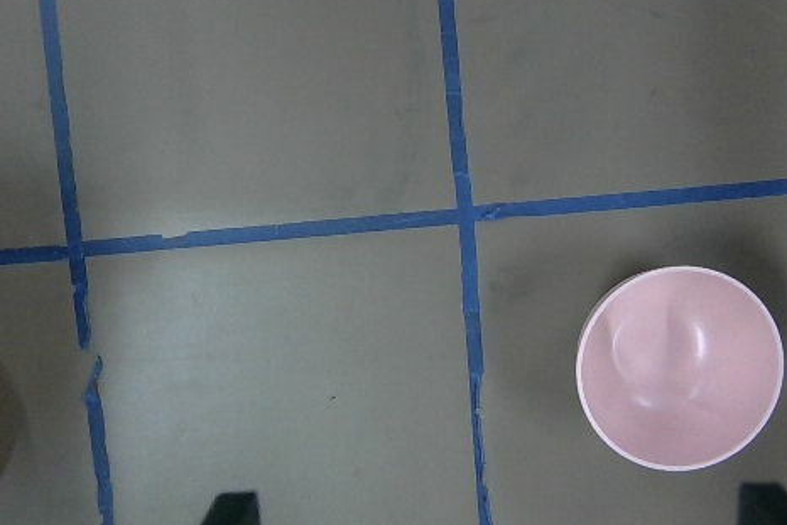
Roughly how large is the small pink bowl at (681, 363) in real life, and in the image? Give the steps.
Actual size ≈ 11.8 cm
Opposite edges: (576, 368), (782, 368)
Size in the image = 782 − 576 = 206 px
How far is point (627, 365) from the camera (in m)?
0.50
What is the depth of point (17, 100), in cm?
48.3
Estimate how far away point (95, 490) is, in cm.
50.1
